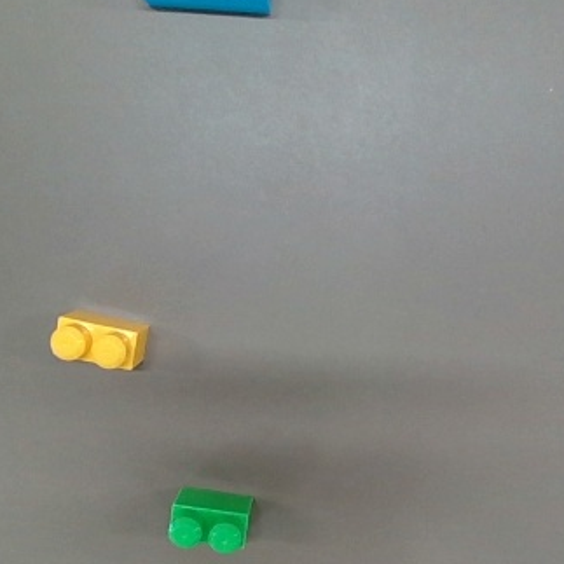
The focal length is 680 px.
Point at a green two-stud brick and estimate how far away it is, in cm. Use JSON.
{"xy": [210, 517], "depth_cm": 54.3}
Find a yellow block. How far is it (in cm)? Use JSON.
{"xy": [86, 336], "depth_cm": 51.6}
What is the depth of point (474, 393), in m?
0.574
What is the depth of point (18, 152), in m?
0.533
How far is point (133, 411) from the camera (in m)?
0.571
